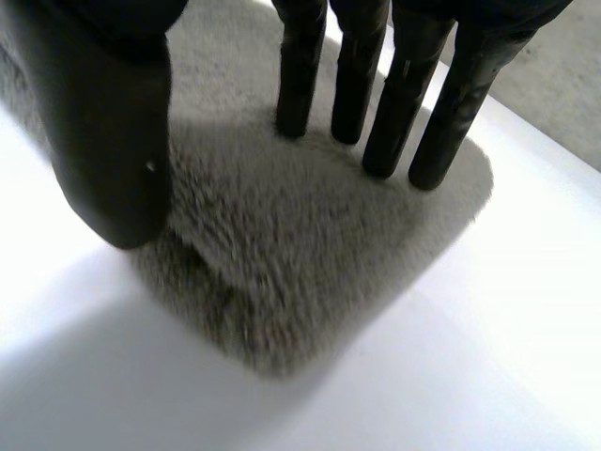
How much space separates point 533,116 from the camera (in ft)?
1.894

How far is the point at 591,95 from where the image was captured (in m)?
0.529

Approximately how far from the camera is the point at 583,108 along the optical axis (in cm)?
53.9

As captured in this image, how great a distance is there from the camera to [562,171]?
46.4cm

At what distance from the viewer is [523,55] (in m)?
0.559

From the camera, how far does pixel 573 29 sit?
0.516 meters

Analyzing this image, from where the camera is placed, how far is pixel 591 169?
0.534m

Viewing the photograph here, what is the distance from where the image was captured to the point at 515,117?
566mm

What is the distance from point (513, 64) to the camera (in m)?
0.570
